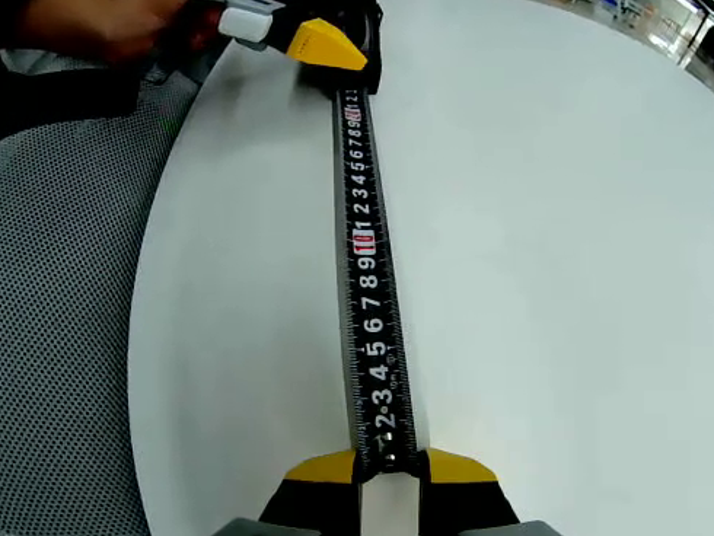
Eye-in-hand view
The scene depth at pixel (236, 121) is 21.4 centimeters.
Subtracting the depth of pixel (405, 519) from that of pixel (622, 115) gives 8.5 centimeters.
Looking through the camera, pixel (300, 372) is about 13.7 centimeters away.
A straight line from pixel (405, 519) to pixel (188, 430) would be 11.9 centimeters long.
Measured in 3D, the distance from pixel (622, 115) to pixel (236, 121) is 35.2 centimeters.
The distance from the camera to pixel (188, 430) is 13.1 centimeters.
The distance between the lens and pixel (143, 364) is 14.7 centimeters.
The depth of pixel (478, 162) is 17.2 centimeters.
